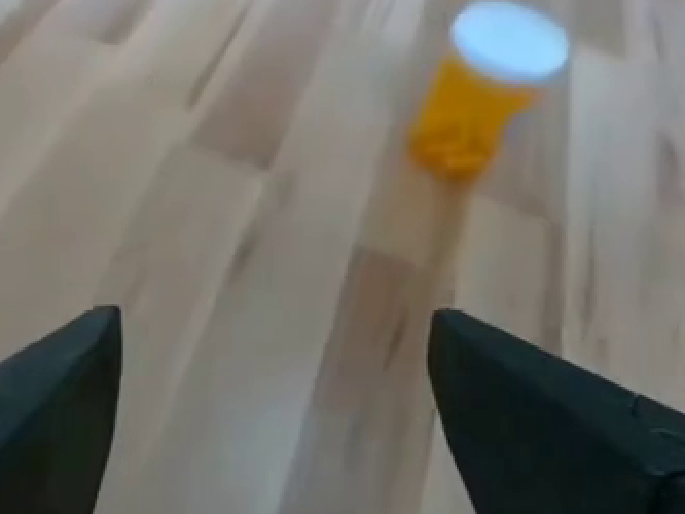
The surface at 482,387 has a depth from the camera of 3.7 inches.
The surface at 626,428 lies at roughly 2.9 inches from the camera.
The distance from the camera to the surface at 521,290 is 11.5 inches.
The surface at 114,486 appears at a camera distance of 8.0 inches.
